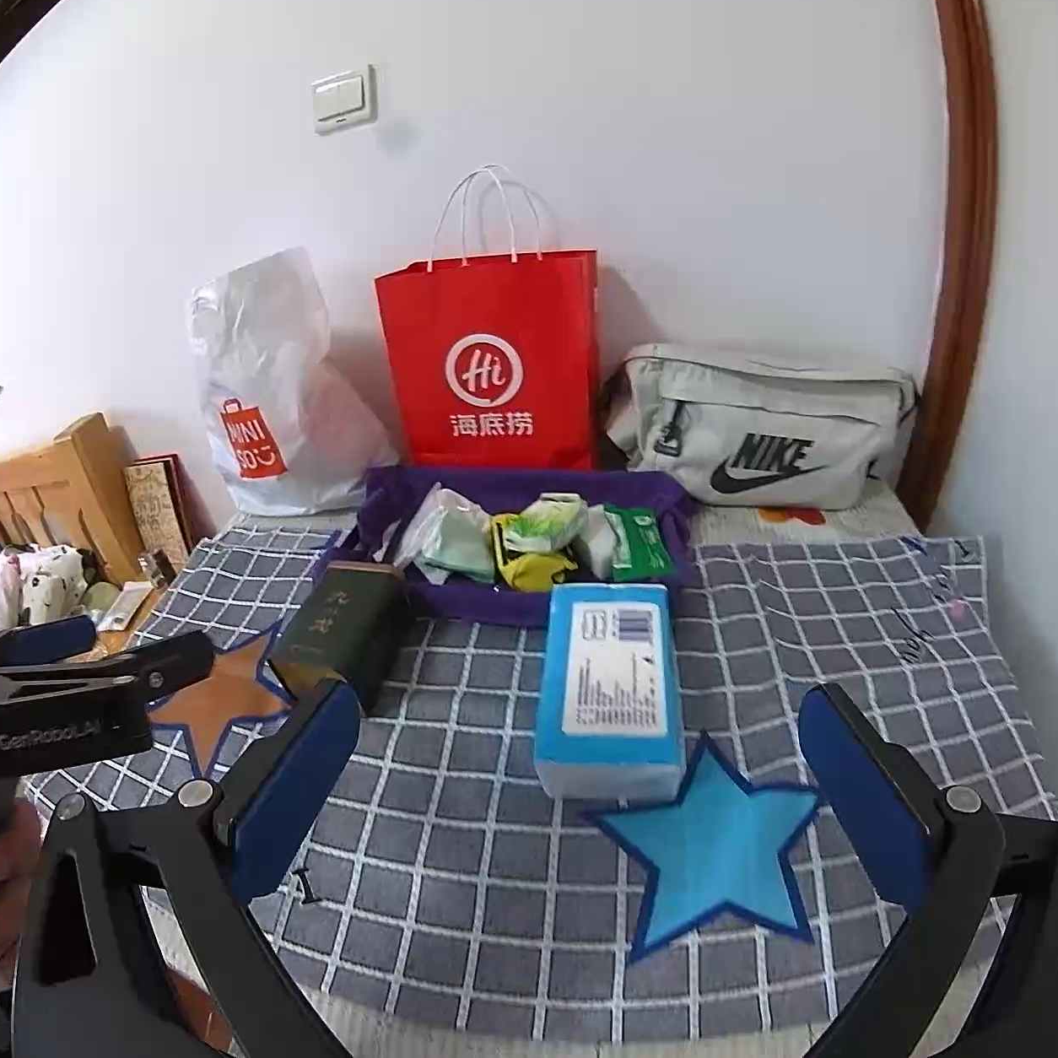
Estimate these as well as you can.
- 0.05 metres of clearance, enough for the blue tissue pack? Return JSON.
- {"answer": false}
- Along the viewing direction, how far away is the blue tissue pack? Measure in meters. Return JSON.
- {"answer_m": 0.313}
